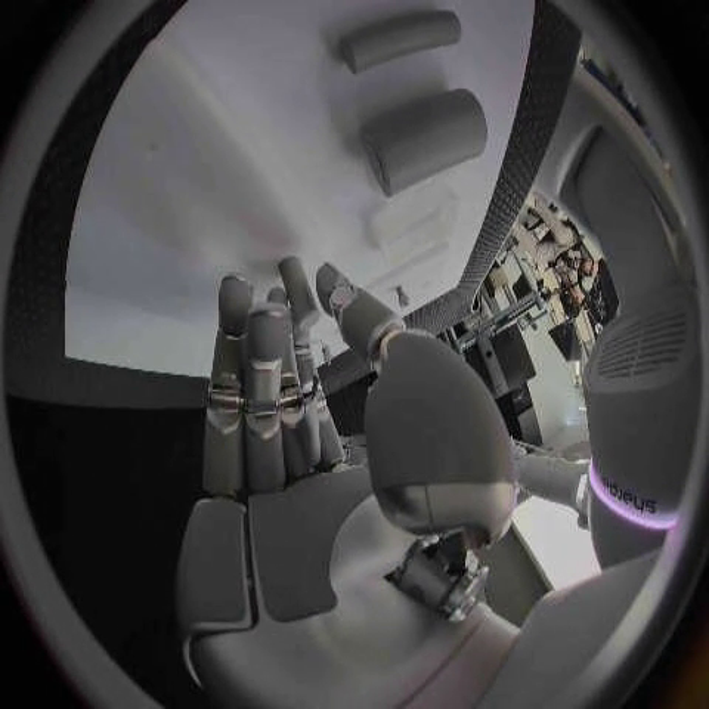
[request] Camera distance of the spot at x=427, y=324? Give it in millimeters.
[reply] Roughly 505 mm from the viewpoint.
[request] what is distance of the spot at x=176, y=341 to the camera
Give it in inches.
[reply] I'd estimate 6 in.
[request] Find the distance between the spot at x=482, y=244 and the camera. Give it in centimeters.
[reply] Approximately 24 cm.
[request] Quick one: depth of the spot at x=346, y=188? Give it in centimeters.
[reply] I'd say 11 cm.
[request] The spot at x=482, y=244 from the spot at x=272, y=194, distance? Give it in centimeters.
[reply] Estimated: 29 cm.
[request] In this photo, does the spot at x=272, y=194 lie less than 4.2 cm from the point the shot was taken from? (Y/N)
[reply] N
